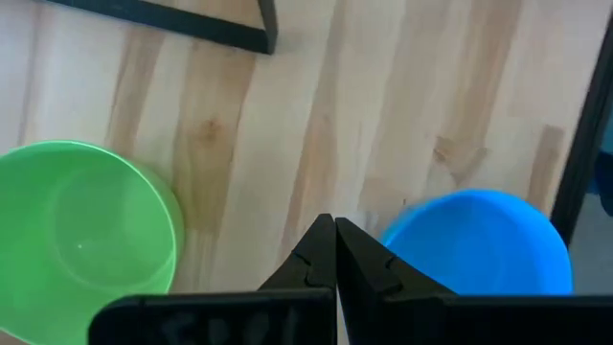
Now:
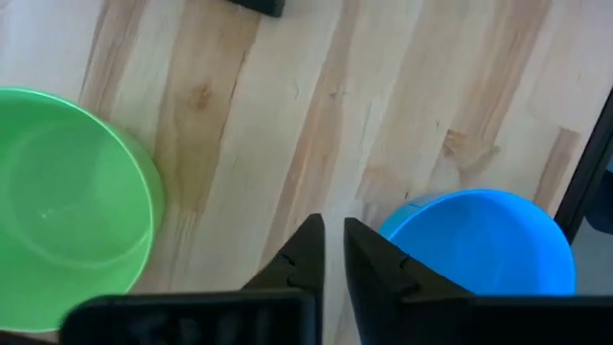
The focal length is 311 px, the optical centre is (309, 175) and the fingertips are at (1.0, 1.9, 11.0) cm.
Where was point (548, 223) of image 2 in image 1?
[540, 220]
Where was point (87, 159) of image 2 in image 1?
[114, 194]
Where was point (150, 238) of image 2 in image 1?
[174, 259]
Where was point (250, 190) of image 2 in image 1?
[260, 209]
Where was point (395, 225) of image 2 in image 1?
[393, 229]
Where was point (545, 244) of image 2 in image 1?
[539, 241]
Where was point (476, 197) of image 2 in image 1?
[469, 198]
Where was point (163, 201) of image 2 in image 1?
[183, 227]
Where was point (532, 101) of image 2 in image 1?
[514, 102]
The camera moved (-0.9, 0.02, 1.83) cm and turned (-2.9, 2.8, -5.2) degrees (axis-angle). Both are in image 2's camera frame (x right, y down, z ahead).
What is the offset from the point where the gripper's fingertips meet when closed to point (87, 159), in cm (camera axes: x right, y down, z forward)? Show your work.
In image 1: (114, 194)
Lens distortion: small
With the camera's turn undone = (114, 194) rotated by (2.9, -2.8, 5.2) degrees = (92, 160)
Parallax in x = 92 - 87 = 5 px, too small to triangulate
Depth by eye ≈ 18.4 cm
Right of the camera ≈ -13.3 cm
Down from the camera ≈ -0.9 cm
Offset = (right, down, depth) - fingertips = (-13.3, -0.9, 18.4) - (1.0, 1.9, 11.0) = (-14.3, -2.8, 7.4) cm
If I closed now, would that point be between the fingertips? no
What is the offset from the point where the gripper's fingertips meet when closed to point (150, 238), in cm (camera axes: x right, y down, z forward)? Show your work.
In image 1: (174, 259)
Lens distortion: small
With the camera's turn undone = (174, 259) rotated by (2.9, -2.8, 5.2) degrees = (151, 231)
Parallax in y = 231 - 238 = -7 px, too small to triangulate
Depth by eye ≈ 15.0 cm
Right of the camera = (x - centre x) * depth / focal length = (150 - 309) * 15.0 / 311 = -7.7 cm
Down from the camera = (y - centre y) * depth / focal length = (238 - 175) * 15.0 / 311 = 3.0 cm
Offset = (right, down, depth) - fingertips = (-7.7, 3.0, 15.0) - (1.0, 1.9, 11.0) = (-8.7, 1.1, 4.0) cm
If I closed now, would that point be between the fingertips? no
